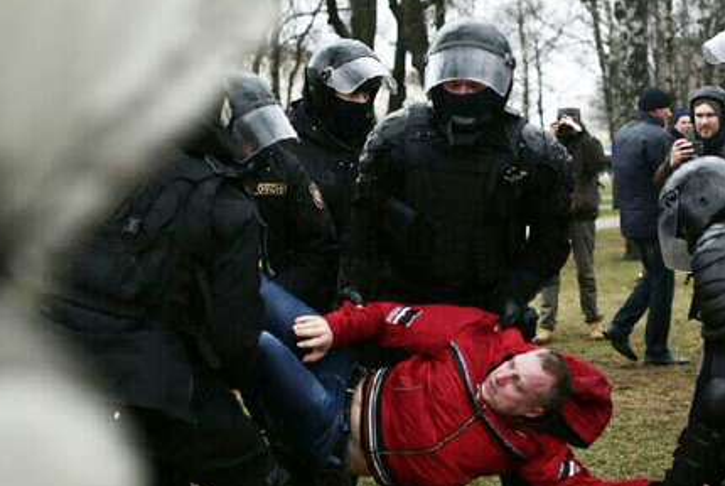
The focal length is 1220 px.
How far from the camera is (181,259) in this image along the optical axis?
3.86 metres

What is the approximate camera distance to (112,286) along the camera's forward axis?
12.3 ft

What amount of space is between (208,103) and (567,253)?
4.84 metres

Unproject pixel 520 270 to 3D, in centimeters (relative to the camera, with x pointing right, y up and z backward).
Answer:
(67, -12, -520)

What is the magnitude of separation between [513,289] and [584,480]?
1.14 m

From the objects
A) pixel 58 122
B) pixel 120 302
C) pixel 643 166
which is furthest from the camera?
pixel 643 166

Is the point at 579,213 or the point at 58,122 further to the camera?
the point at 579,213

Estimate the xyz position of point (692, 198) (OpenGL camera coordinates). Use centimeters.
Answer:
(118, 16, -434)

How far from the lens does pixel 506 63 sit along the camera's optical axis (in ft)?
16.6

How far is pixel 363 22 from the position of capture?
1934 centimetres

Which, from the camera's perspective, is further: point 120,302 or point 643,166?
point 643,166

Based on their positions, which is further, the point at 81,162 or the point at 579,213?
the point at 579,213

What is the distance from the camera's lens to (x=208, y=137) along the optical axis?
12.8 feet

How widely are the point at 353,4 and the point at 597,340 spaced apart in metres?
9.87

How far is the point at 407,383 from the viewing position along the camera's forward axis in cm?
454

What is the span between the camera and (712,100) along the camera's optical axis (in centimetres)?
944

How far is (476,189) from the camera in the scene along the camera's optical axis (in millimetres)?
5063

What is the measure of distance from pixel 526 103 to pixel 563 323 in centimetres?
3629

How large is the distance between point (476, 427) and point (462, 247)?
97 centimetres

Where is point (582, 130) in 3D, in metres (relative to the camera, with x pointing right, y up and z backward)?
(2.39, 1.22, -13.25)

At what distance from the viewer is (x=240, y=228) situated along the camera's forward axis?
392cm

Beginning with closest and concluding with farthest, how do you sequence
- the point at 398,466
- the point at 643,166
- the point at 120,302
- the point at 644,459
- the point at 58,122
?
the point at 58,122
the point at 120,302
the point at 398,466
the point at 644,459
the point at 643,166

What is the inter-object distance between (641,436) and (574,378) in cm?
324
